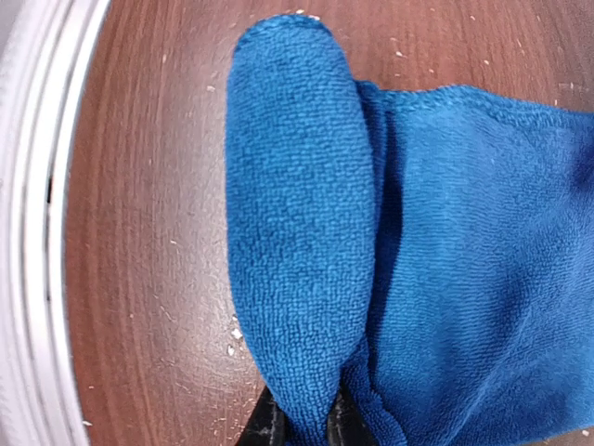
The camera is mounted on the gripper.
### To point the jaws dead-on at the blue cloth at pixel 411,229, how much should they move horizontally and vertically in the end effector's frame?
Move 32 millimeters to the right and 48 millimeters up.

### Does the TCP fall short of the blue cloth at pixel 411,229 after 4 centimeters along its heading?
nope

